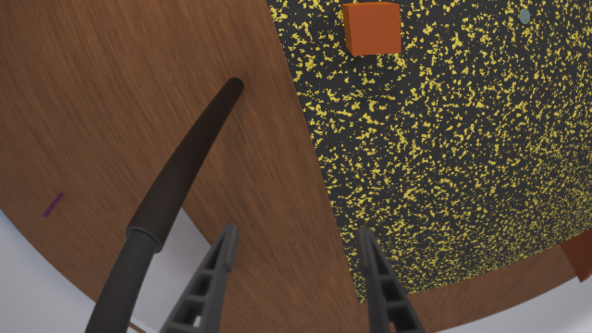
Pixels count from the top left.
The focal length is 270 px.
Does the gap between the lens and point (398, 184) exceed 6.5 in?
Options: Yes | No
Yes
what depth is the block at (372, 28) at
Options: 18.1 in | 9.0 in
9.0 in
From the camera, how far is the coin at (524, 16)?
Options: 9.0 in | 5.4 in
9.0 in
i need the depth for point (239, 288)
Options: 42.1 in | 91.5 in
91.5 in
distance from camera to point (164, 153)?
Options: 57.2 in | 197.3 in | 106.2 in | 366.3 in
57.2 in
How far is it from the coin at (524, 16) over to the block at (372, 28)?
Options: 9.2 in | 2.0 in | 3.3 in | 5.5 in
9.2 in
